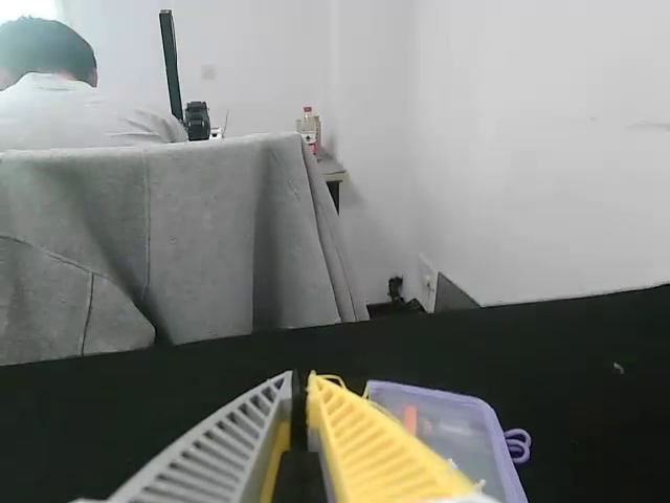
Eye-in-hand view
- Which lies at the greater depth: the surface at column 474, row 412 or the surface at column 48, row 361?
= surface at column 48, row 361
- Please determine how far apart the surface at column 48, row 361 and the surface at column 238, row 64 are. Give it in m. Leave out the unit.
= 1.960
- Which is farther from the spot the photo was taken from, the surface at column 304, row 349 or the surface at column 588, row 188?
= surface at column 588, row 188
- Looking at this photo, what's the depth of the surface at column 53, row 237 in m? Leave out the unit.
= 0.568
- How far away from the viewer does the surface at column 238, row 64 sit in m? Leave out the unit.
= 2.263
